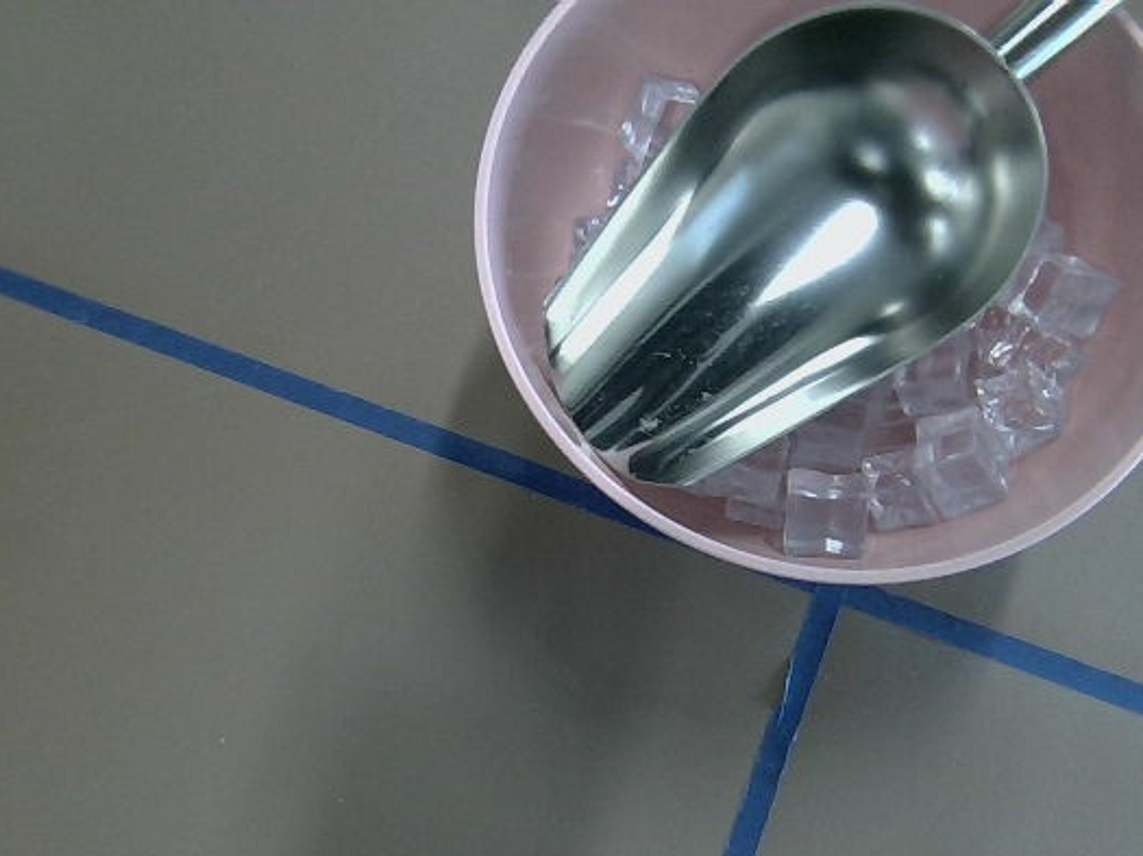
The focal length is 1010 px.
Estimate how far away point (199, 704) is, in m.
0.350
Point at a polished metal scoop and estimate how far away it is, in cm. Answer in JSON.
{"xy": [845, 201], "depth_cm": 28.7}
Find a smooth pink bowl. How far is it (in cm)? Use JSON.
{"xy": [1131, 197], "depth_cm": 29.7}
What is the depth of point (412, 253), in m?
0.374
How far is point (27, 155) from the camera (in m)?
0.384
